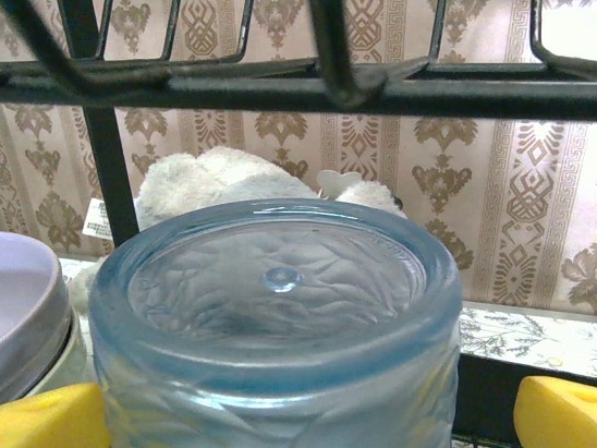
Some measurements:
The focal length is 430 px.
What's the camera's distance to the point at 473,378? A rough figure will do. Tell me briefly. Estimated at 193mm.
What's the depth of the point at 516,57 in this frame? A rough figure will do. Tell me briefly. Close to 310mm.
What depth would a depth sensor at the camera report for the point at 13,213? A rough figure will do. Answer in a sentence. I'd say 521mm.
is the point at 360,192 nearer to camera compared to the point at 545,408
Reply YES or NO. NO
